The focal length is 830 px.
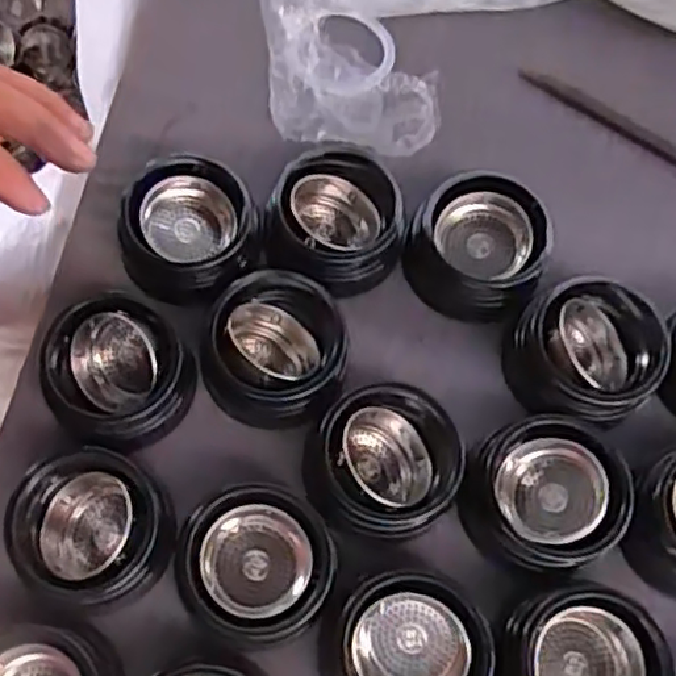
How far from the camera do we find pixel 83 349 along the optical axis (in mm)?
361

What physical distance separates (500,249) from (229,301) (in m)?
0.13

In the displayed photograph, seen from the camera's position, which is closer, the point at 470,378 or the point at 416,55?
the point at 470,378

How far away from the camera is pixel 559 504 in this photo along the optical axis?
35.9cm

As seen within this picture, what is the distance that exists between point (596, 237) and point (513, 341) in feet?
0.25

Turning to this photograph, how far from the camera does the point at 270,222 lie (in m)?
0.40

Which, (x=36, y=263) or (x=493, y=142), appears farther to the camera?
(x=36, y=263)

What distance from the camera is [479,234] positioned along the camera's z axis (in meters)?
0.40

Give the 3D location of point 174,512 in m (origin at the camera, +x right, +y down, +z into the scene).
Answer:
(-0.070, 0.074, 0.350)

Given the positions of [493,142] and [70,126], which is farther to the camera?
[493,142]

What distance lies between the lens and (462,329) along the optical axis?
0.40 metres

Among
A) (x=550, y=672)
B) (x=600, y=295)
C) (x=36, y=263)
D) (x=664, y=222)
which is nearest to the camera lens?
(x=550, y=672)

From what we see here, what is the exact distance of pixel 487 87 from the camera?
1.446 ft

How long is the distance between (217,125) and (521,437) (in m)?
0.21

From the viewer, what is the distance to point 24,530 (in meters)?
0.32

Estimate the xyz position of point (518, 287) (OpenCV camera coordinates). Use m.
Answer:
(0.081, -0.023, 0.382)

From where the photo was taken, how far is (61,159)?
31.2 cm

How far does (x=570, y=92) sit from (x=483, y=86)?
4.4cm

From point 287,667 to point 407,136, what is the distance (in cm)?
25.6

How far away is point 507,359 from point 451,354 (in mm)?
25

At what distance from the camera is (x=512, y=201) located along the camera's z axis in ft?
1.27

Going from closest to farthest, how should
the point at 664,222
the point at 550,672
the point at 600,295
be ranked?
the point at 550,672, the point at 600,295, the point at 664,222

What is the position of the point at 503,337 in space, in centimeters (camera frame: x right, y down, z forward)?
(7.6, 0.0, 39.2)
